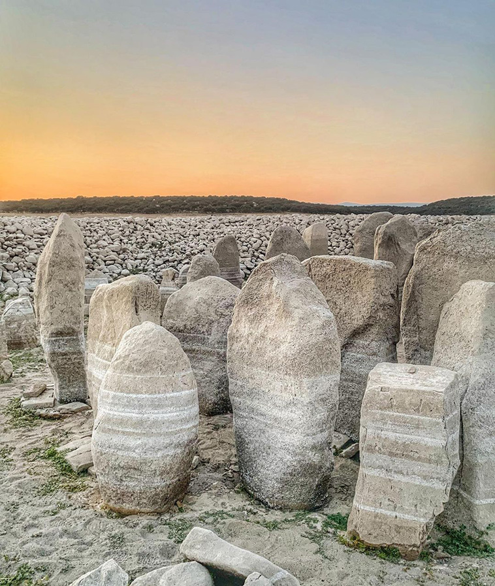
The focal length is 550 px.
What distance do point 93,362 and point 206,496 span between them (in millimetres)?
1859

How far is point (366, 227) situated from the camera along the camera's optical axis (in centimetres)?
1359

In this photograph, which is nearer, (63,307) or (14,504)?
(14,504)

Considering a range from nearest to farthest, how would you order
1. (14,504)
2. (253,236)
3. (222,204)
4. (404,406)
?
(404,406)
(14,504)
(253,236)
(222,204)

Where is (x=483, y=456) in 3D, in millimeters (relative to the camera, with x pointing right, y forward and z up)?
(1586, 3676, -1097)

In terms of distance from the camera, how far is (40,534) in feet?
12.2

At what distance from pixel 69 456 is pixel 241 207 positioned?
3029 centimetres

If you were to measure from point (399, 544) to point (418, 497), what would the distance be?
33 centimetres

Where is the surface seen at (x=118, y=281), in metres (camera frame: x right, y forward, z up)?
(-1.25, 5.32, 0.11)

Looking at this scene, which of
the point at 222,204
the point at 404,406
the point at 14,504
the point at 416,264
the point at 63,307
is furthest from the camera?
the point at 222,204

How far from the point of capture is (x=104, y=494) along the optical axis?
13.0 ft

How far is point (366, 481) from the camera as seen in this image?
11.6 feet

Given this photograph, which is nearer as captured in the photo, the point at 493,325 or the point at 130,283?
the point at 493,325

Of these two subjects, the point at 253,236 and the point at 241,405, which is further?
the point at 253,236

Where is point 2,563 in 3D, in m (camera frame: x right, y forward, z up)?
(-1.53, 3.41, -1.69)

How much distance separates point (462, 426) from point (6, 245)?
14941 millimetres

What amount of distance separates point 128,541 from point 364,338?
2.76 m

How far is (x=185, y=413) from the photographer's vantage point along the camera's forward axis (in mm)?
3908

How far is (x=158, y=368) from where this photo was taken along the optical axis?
12.8 ft

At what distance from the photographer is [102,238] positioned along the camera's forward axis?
61.3ft

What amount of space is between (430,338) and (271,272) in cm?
163

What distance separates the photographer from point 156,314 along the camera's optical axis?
5.18 meters

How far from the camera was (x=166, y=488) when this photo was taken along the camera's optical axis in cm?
388
